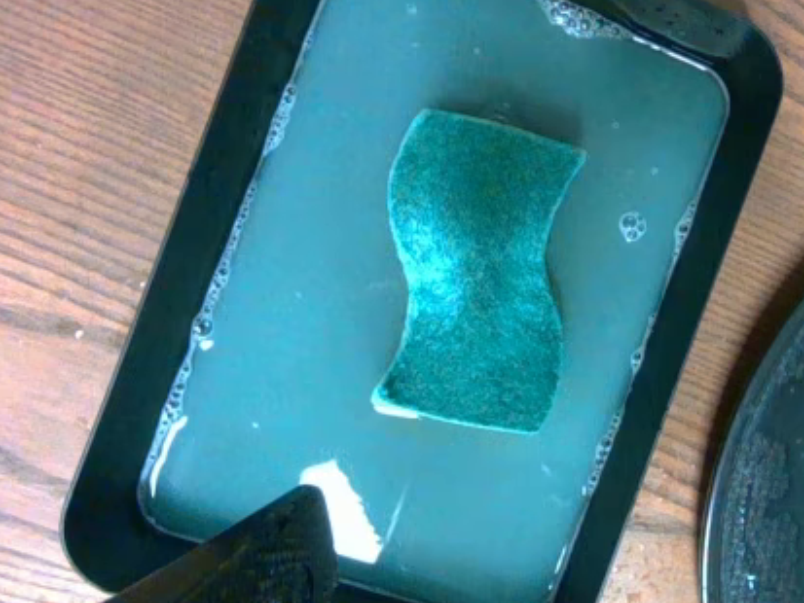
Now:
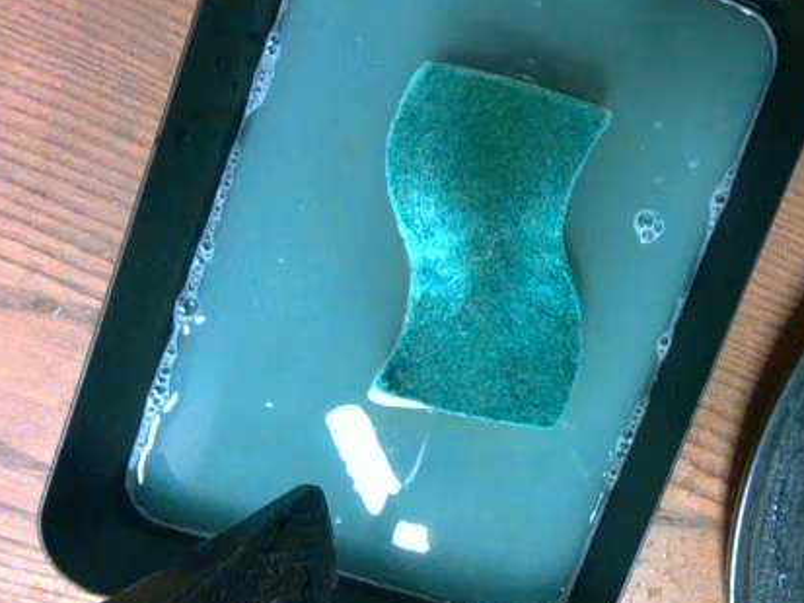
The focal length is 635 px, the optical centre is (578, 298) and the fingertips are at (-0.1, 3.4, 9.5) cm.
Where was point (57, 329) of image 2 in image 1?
[79, 350]
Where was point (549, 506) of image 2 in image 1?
[534, 511]
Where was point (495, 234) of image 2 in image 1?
[485, 257]
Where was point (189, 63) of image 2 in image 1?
[221, 108]
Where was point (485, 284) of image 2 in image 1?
[476, 302]
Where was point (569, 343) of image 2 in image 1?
[551, 355]
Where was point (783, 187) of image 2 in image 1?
[735, 219]
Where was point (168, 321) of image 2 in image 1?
[185, 341]
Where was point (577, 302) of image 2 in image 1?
[558, 319]
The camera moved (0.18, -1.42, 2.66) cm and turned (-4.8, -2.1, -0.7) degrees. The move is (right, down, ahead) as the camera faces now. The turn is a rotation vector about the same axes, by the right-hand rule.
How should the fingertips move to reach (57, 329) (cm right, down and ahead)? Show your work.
In image 1: (79, 350)
Lens distortion: small
With the camera's turn undone = (79, 350) rotated by (4.8, 2.1, 0.7) degrees = (117, 290)
Shift in x = 117 - 57 = 60 px
Pixels from centre = 117 - 578 = -461 px
Depth = (focal length * move right - pixels from centre * move ahead) / shift = (635 * 0.18 - (-461) * 2.66) / 60 = (114.3 - (-1226.26)) / 60 = 1340.56 / 60 = 22.3 cm
Right of the camera: about -18.6 cm
Down from the camera: about 1.1 cm
From the fingertips = (right, down, depth) - fingertips = (-18.6, 1.1, 22.3) - (-0.1, 3.4, 9.5) = (-18.5, -2.3, 12.8) cm
Would closing now pinch that exact spot? no
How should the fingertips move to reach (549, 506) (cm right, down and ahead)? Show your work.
In image 1: (534, 511)
Lens distortion: small
With the camera's turn undone = (534, 511) rotated by (4.8, 2.1, 0.7) degrees = (556, 453)
Shift in y = 453 - 506 = -53 px
Pixels from centre = 453 - 298 = 155 px
Depth = (focal length * move down - pixels from centre * move ahead) / shift = (635 * (-1.42) - 155 * 2.66) / (-53) = (-901.7 - 412.3) / (-53) = -1314 / (-53) = 24.8 cm
Right of the camera = (x - centre x) * depth / focal length = (549 - 578) * 24.8 / 635 = -1.1 cm
Down from the camera = (y - centre y) * depth / focal length = (506 - 298) * 24.8 / 635 = 8.1 cm
From the fingertips = (right, down, depth) - fingertips = (-1.1, 8.1, 24.8) - (-0.1, 3.4, 9.5) = (-1.0, 4.7, 15.3) cm
Would closing now pinch that exact spot? no
